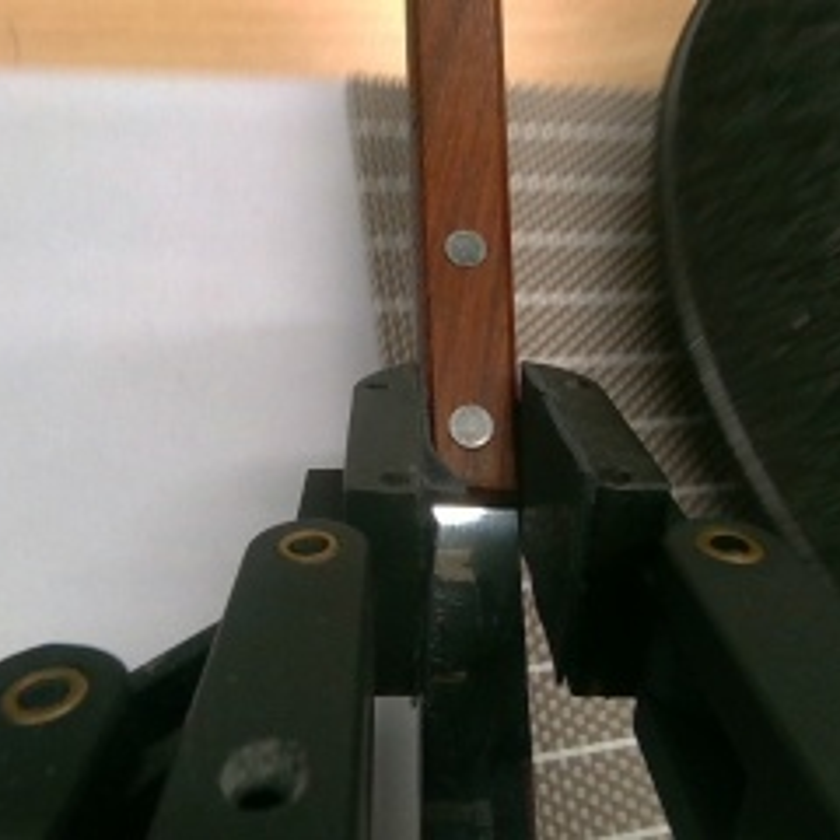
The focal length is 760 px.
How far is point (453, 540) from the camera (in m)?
0.090
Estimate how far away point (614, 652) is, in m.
0.079
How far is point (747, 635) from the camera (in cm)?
6.1
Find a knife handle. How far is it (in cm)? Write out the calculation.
Location: (456, 57)
Opposite edges: (420, 250), (507, 246)
Size in the image = √((507 - 420)² + (250 - 246)²) = 87 px
Physical size ≈ 1.1 cm
Depth = focal length · physical size / size in the image = 760 · 1.1 / 87 = 9.6 cm
